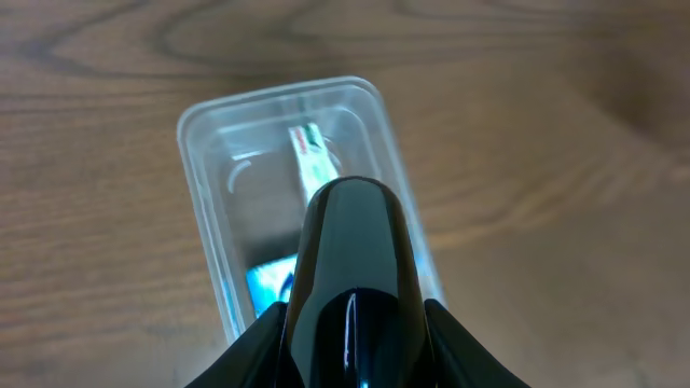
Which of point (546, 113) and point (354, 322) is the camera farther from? Point (546, 113)
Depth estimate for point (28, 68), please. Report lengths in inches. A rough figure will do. 11 inches
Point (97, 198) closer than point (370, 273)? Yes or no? No
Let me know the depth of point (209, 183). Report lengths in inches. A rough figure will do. 12 inches
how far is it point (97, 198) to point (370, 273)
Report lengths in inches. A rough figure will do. 11 inches
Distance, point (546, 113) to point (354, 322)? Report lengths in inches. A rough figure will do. 16 inches
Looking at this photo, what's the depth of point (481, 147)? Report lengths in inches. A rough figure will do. 14 inches
